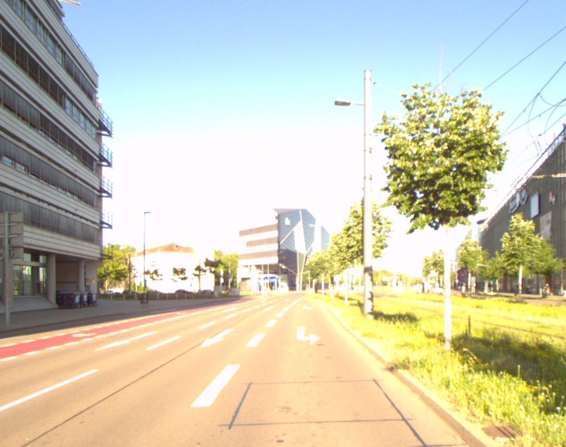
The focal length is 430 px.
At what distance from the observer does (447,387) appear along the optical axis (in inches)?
220

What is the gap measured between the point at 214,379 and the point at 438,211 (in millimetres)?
5206

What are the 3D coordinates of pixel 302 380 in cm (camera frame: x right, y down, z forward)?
(36, 278, 730)

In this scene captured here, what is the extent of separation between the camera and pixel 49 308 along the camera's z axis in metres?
31.1

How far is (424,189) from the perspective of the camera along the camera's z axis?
8467 millimetres

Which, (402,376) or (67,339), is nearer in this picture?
(402,376)

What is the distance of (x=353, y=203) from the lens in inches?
766

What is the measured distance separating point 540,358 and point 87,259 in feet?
133

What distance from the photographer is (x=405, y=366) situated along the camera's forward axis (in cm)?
681

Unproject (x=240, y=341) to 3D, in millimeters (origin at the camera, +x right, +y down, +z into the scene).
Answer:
(-1302, 3732, 13264)

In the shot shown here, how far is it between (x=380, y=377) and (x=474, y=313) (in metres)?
19.1

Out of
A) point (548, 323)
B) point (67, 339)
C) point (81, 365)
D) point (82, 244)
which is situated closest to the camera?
point (81, 365)

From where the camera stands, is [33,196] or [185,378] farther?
[33,196]

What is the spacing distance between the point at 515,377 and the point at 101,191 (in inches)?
1785

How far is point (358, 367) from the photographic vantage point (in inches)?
328

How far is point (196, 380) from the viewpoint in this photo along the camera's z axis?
7.63 m

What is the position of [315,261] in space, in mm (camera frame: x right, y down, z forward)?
(4294, 4940, 54798)

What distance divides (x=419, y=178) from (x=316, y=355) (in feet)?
15.3

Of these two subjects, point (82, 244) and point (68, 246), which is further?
point (82, 244)

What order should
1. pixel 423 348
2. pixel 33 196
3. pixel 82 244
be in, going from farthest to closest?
pixel 82 244 → pixel 33 196 → pixel 423 348

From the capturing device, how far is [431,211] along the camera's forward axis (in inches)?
343

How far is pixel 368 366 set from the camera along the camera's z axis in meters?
8.48

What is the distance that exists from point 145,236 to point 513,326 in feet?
103
